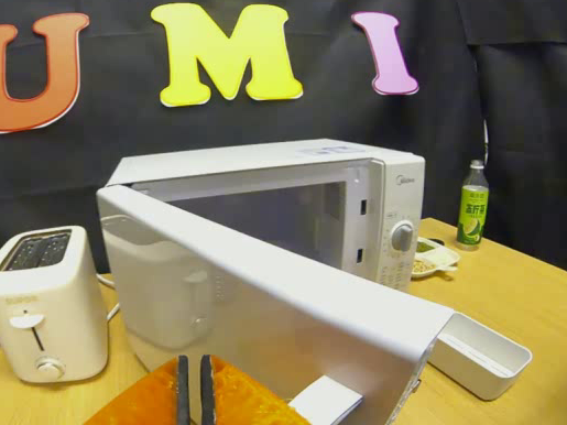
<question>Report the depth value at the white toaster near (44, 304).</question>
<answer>0.273m</answer>
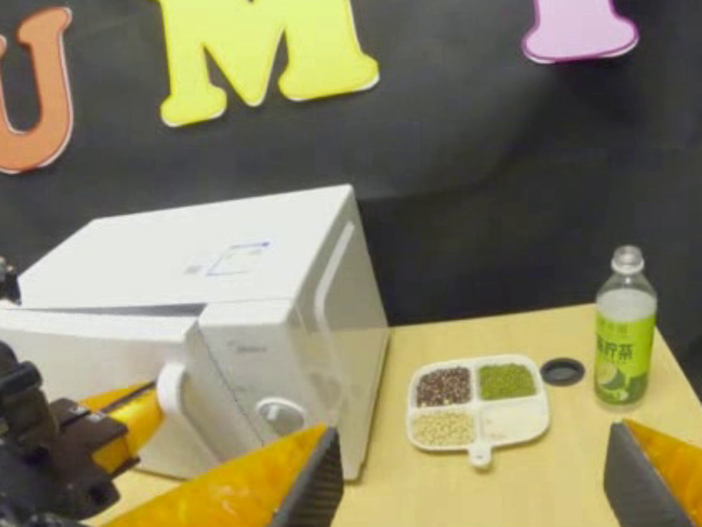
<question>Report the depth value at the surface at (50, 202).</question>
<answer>0.916m</answer>
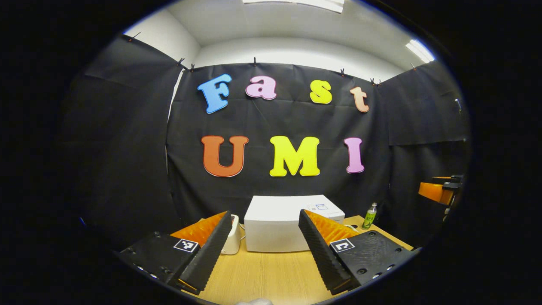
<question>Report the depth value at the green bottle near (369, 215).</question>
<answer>0.530m</answer>
